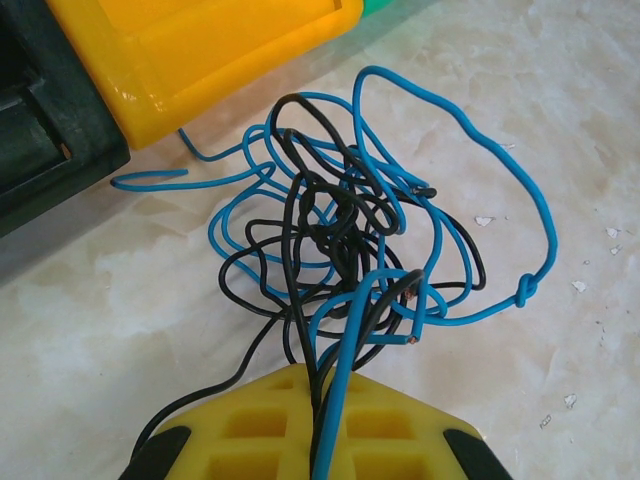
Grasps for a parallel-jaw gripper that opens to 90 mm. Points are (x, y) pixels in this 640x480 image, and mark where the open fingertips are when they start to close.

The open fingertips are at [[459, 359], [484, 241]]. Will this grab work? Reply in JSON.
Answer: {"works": false, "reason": "finger_hits_object"}

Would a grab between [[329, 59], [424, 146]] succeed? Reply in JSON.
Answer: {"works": true}

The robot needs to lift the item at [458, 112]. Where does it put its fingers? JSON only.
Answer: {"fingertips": [[414, 144], [480, 151]]}

